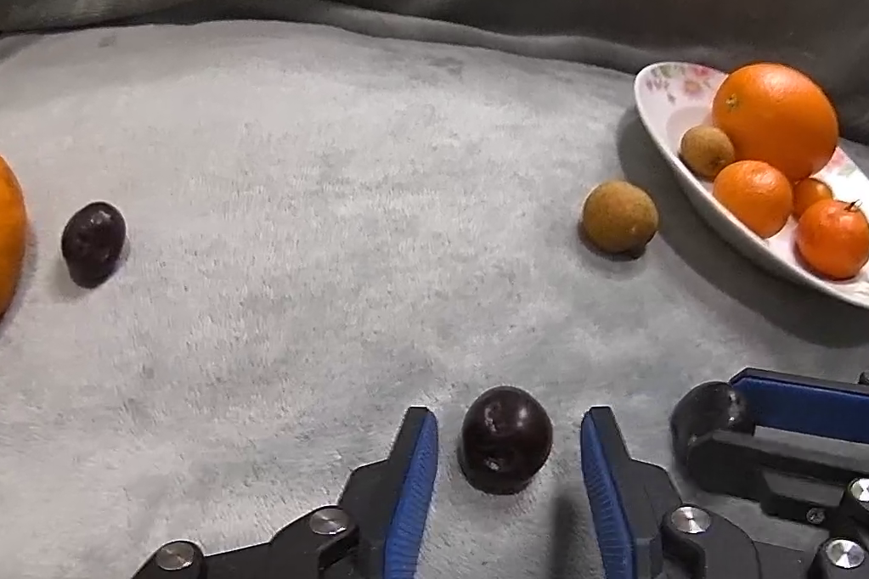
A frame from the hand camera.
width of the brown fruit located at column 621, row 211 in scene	28mm
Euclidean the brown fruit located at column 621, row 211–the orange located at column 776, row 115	117mm
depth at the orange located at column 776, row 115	224mm
